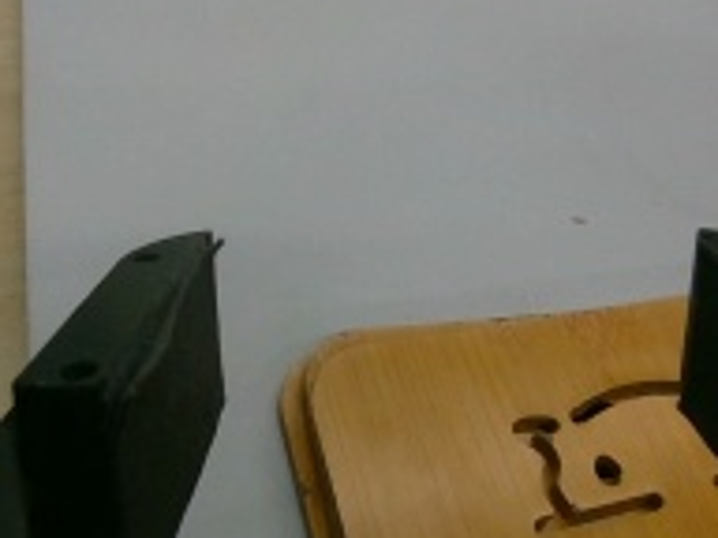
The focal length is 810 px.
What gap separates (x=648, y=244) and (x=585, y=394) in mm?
67

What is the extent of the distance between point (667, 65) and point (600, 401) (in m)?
0.150

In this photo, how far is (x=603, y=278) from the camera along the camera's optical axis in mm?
209

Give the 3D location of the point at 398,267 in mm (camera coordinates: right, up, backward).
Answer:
(10, 1, -197)

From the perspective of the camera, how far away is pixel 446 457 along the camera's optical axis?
0.516 ft

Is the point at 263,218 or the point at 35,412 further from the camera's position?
the point at 263,218

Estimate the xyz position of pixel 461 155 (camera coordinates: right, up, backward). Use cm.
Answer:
(2.9, 3.2, -22.5)

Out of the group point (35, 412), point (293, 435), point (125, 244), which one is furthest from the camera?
point (125, 244)

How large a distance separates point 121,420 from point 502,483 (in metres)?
0.102

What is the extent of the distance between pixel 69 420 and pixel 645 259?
17.9cm

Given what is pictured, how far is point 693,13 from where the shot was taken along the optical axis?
0.298 m

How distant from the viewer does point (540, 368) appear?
174mm

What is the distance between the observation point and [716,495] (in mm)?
163

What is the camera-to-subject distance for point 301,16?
0.246 metres

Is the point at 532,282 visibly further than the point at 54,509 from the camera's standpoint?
Yes

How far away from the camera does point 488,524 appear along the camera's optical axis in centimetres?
15.1

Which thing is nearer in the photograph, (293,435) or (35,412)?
(35,412)

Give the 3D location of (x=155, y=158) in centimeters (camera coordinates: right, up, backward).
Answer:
(-5.0, 2.7, -20.1)

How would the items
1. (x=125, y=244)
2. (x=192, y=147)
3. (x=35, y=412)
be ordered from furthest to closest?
(x=192, y=147)
(x=125, y=244)
(x=35, y=412)

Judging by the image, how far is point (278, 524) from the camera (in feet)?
0.505

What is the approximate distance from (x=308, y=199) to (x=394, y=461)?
0.246 ft

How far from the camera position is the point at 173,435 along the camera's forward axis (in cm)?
8.4

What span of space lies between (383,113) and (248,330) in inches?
3.22
